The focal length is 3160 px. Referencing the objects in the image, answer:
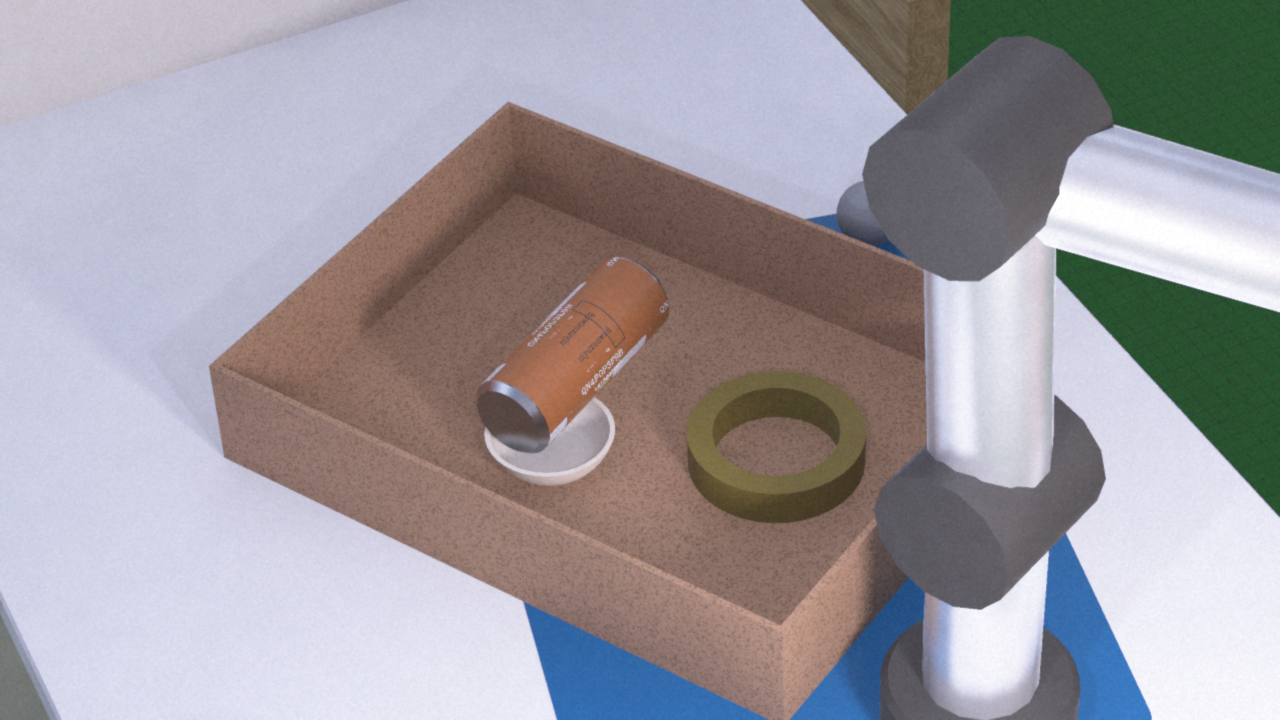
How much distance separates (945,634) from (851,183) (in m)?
0.50

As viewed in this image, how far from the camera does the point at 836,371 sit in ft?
6.39

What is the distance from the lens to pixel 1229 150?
346.7cm

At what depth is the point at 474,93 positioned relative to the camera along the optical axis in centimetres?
217.6

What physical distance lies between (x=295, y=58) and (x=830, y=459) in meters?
0.57

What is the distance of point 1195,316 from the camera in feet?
10.72

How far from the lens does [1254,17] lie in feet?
11.96

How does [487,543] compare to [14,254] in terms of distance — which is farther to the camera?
[14,254]

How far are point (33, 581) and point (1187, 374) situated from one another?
163.8cm

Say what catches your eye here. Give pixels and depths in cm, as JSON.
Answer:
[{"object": "can", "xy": [572, 355], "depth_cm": 185.7}]

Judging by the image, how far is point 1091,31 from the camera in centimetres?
363.8

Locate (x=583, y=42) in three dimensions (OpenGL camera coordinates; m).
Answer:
(-0.040, 0.222, -2.215)

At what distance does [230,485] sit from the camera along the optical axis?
74.67 inches

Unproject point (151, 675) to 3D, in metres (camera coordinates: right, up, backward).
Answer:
(-0.275, -0.178, -1.784)

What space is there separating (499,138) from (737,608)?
18.17 inches

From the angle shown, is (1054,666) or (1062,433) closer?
(1062,433)

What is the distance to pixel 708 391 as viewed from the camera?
1938mm

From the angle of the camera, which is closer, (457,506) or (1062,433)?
(1062,433)
